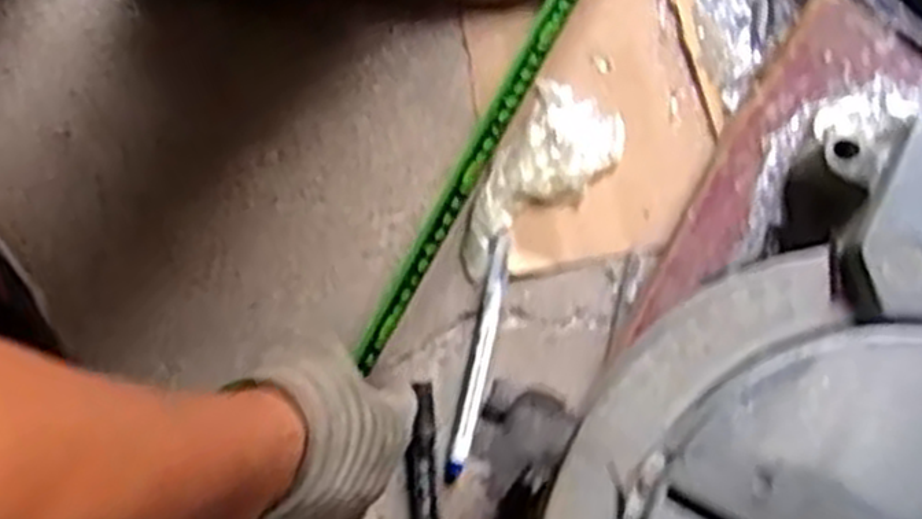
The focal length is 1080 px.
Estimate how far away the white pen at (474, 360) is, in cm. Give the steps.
Opposite edges: (505, 230), (453, 484)
True size across the view ≈ 15.5 cm
Size in the image = sqrt((505 - 453)^2 + (484 - 230)^2) = 259 px
Depth = focal length * true size / size in the image = 1080 * 15.5 / 259 = 64.6 cm
